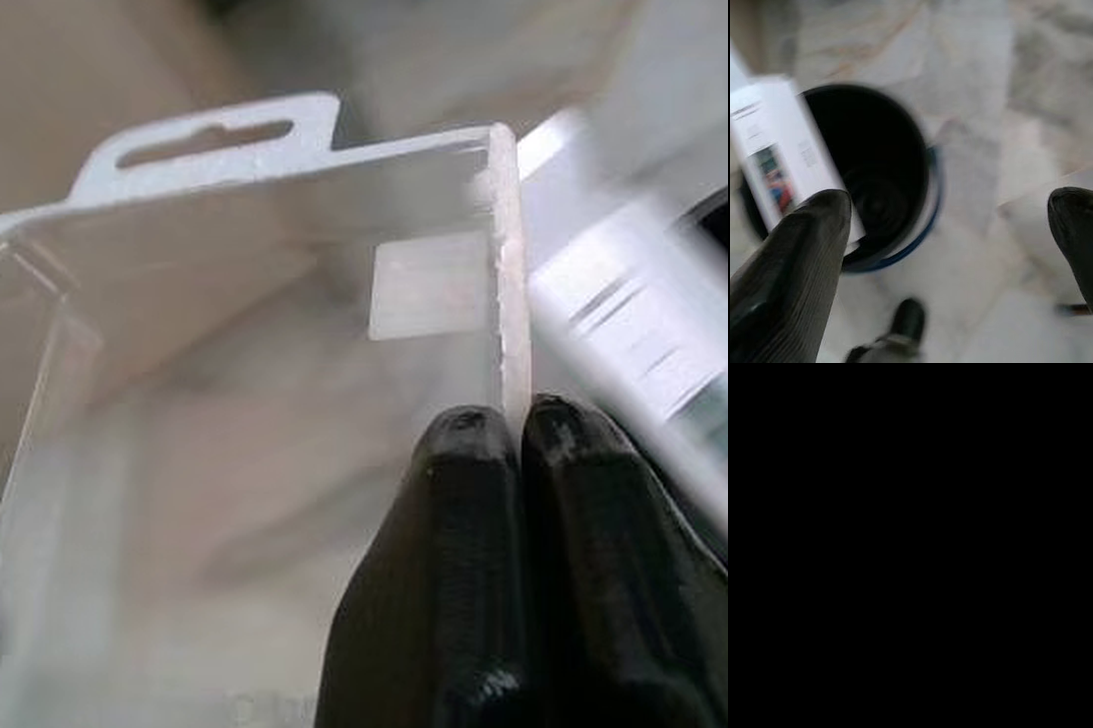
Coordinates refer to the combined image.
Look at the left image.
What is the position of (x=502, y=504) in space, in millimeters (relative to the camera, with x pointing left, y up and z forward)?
(-12, -12, 67)

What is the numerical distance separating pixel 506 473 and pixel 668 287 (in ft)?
1.247

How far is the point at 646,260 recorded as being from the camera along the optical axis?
1.387ft

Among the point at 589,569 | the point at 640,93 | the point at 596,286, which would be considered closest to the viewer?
the point at 589,569

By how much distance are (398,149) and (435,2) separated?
821mm

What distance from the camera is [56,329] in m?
0.161

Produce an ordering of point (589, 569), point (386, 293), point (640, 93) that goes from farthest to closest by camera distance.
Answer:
point (640, 93) → point (386, 293) → point (589, 569)

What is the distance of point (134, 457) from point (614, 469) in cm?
10.6

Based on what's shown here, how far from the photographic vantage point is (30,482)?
149 mm

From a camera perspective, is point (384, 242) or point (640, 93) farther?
point (640, 93)

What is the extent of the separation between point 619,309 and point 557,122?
0.102 metres

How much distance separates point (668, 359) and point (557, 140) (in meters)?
0.127

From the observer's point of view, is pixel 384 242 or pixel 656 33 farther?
pixel 656 33

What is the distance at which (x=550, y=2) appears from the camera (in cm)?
84.3

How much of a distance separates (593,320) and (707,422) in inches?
3.09

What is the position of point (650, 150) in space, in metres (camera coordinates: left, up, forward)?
(-0.290, 0.217, 0.784)

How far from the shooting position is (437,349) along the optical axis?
133 mm

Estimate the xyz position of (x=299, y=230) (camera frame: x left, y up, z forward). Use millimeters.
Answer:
(12, 25, 150)

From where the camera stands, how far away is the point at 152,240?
15.2 cm

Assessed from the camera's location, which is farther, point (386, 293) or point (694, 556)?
point (386, 293)

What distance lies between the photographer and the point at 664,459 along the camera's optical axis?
1.289ft

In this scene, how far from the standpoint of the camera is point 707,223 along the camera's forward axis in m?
0.469

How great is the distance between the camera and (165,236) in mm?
152
